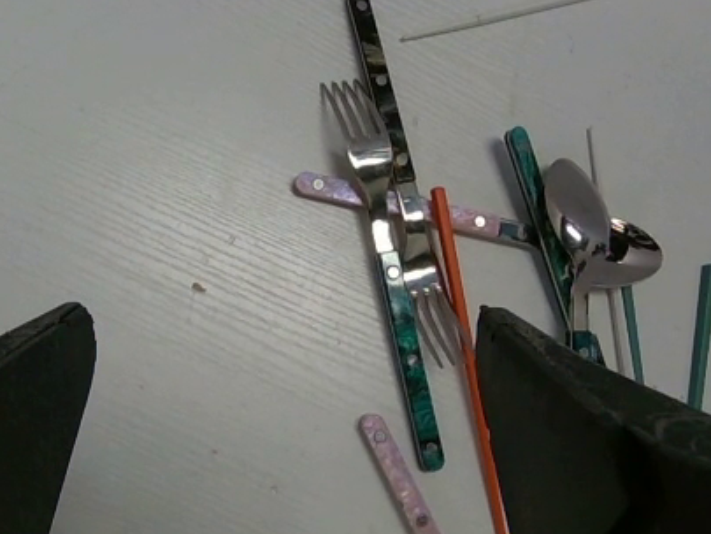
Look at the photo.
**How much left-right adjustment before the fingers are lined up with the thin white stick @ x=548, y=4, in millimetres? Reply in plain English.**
The sideways correction needed to align the end effector with the thin white stick @ x=548, y=4 is 152 mm to the right.

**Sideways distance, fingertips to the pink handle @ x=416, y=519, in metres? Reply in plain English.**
Laterally, the pink handle @ x=416, y=519 lies away from the gripper tips by 0.060 m to the right.

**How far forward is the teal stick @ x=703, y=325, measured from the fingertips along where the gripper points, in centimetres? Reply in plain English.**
The approach-axis offset between the TCP and the teal stick @ x=703, y=325 is 14.1 cm.

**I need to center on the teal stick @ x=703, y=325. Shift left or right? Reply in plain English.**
The lateral correction needed for the teal stick @ x=703, y=325 is to the right.

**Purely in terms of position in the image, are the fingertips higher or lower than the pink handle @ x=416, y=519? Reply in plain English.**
In the image, the fingertips appear higher than the pink handle @ x=416, y=519.

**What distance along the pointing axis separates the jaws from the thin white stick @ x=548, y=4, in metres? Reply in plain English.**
Ignoring sideways offset, the thin white stick @ x=548, y=4 is ahead of the fingertips along the tool axis by 0.301 m.

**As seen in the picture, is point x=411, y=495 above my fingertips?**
No.

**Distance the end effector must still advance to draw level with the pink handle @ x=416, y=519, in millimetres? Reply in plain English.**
The forward distance from the fingertips along the approach axis to the pink handle @ x=416, y=519 is 29 mm.

